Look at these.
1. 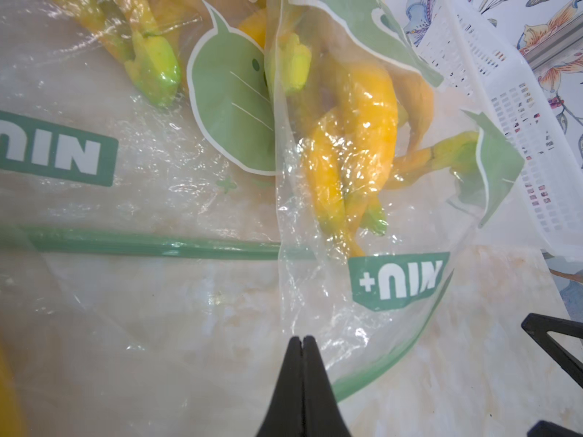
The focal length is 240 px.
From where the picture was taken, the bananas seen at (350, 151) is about 15 centimetres away.
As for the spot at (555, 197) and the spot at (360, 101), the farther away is the spot at (555, 197).
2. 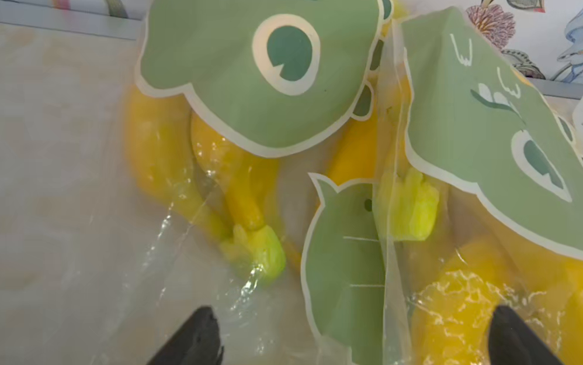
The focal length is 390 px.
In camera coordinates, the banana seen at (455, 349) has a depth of 19 centimetres.
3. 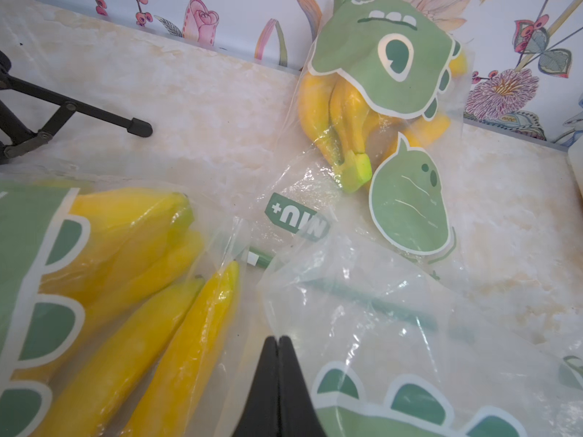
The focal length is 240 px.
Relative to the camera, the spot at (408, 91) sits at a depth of 25 centimetres.
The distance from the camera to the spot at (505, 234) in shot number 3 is 31 centimetres.
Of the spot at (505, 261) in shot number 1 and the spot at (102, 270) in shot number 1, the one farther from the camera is the spot at (505, 261) in shot number 1.
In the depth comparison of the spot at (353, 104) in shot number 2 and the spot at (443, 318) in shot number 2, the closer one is the spot at (443, 318) in shot number 2.
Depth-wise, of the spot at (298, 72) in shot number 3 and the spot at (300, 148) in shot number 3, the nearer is the spot at (300, 148) in shot number 3.
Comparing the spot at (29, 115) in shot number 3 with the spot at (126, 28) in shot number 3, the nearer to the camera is the spot at (29, 115) in shot number 3.
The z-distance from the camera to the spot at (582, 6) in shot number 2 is 32 centimetres.
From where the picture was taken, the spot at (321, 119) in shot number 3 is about 26 centimetres away.
